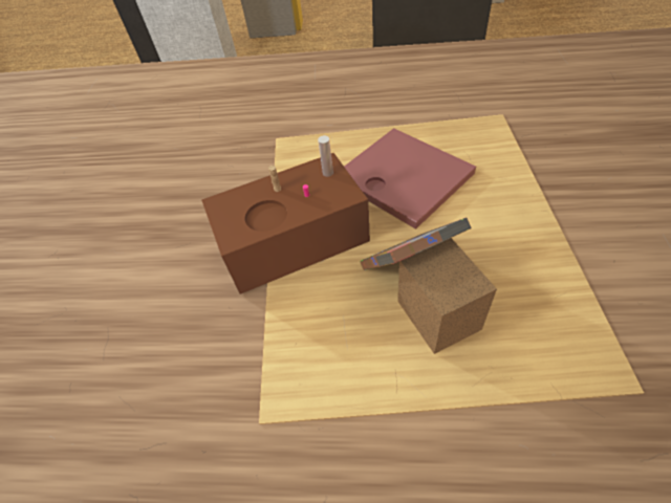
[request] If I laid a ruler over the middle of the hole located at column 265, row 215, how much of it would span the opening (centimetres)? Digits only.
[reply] 3.6
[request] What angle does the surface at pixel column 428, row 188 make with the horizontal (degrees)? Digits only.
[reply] 0
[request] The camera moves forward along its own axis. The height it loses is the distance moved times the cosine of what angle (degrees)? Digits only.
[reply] 39
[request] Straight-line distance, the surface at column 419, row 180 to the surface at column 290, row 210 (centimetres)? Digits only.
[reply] 14.6
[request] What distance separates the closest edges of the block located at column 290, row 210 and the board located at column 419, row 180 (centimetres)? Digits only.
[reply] 1.2
